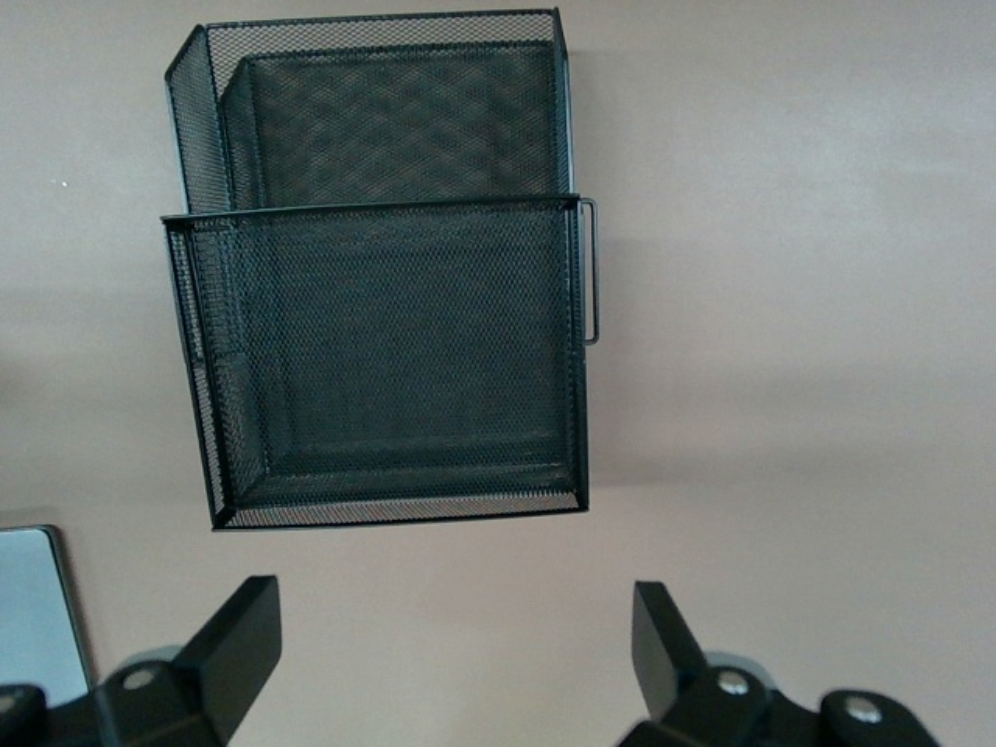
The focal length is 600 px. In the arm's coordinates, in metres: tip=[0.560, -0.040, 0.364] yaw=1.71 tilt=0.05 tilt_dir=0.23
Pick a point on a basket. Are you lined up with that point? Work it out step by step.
Basket: pixel (424, 388)
Spot straight below the gripper: (483, 377)
Offset right in the image ≈ -0.051 m
Offset up in the image ≈ -0.009 m
Image right, in the arm's axes = (cos(yaw), sin(yaw)) = (cos(1.71), sin(1.71)) = (-0.139, 0.990)
Image up, in the arm's axes = (-sin(yaw), cos(yaw)) = (-0.990, -0.139)
Move = offset right × image right + offset up × image up = -0.051 × (-0.139, 0.990) + (-0.009) × (-0.990, -0.139) = (0.016, -0.049) m
Goal = tip + move = (0.560, -0.040) + (0.016, -0.049) = (0.576, -0.089) m
Distance to move = √(0.016² + (-0.049)²) = 0.052 m
Lined up (within 0.02 m)? 0.052 ≥ 0.02, so no
